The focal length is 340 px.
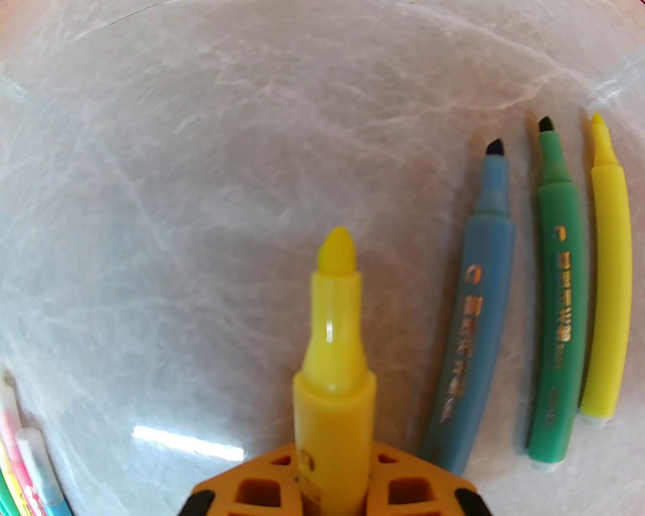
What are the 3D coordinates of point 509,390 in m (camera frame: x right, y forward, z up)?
(0.061, 0.095, -0.038)

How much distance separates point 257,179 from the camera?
94mm

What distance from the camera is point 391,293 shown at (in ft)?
0.309

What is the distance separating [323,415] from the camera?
0.053m

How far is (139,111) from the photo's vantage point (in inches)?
3.66

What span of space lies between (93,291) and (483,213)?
4.84 inches

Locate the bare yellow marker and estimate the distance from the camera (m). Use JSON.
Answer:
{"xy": [335, 342], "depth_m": 0.054}

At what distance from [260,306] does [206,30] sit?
0.104 m

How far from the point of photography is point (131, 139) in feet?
0.304

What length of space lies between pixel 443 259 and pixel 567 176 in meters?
0.055

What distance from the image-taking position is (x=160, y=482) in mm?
92

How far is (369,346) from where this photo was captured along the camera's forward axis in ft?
0.308

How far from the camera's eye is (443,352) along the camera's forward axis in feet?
0.310

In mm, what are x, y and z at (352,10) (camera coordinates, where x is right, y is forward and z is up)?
(11, 96, 100)

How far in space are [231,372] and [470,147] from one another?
0.101 metres
